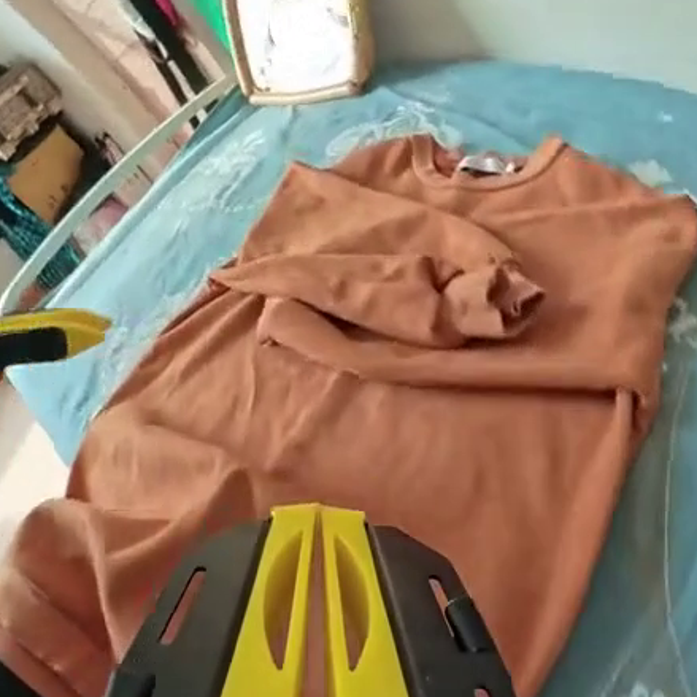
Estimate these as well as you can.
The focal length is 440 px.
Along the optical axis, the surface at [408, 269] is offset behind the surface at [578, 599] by 8.3 inches.
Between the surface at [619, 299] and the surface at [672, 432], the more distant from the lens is the surface at [619, 299].
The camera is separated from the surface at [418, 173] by 23.5 inches.
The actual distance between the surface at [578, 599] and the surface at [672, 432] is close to 6.2 inches.
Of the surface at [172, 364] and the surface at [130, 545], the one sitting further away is the surface at [172, 364].
